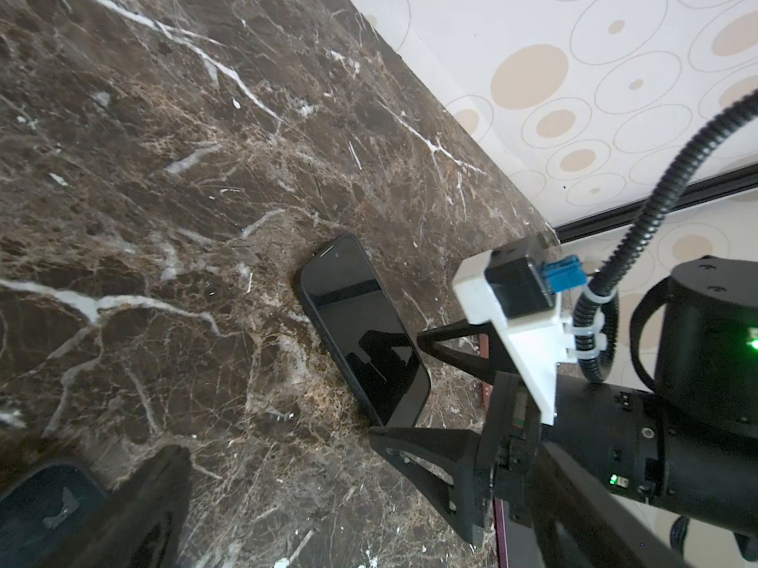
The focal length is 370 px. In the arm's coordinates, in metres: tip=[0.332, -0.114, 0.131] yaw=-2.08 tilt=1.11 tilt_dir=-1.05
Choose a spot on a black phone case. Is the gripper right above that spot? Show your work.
Black phone case: pixel (298, 281)
Spot straight below the gripper: (162, 455)
Gap right in the picture ~ 0.068 m
Gap up in the picture ~ 0.096 m
Picture right, in the arm's axes = (cos(yaw), sin(yaw)) = (cos(-2.08), sin(-2.08)) = (-0.487, -0.873)
Picture up, in the arm's axes = (-sin(yaw), cos(yaw)) = (0.873, -0.487)
Move = gap right * picture right + gap up * picture up = 0.068 * (-0.487, -0.873) + 0.096 * (0.873, -0.487) = (0.051, -0.106) m
New position = tip + move = (0.332, -0.114) + (0.051, -0.106) = (0.383, -0.220) m
Length of the move = sqrt(0.051**2 + (-0.106)**2) = 0.118 m
Lined up (within 0.02 m)? 0.118 >= 0.02, so no
